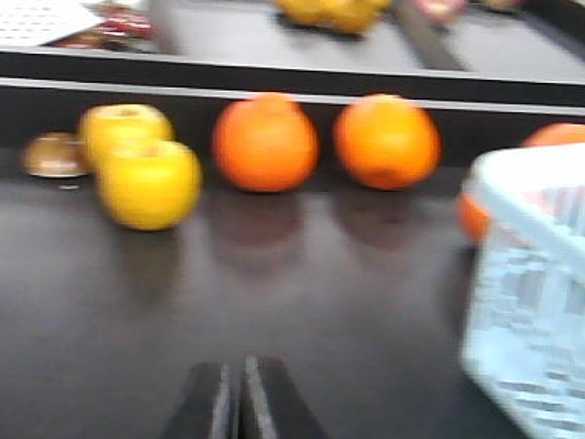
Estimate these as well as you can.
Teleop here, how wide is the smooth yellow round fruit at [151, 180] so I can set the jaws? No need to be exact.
0.09m
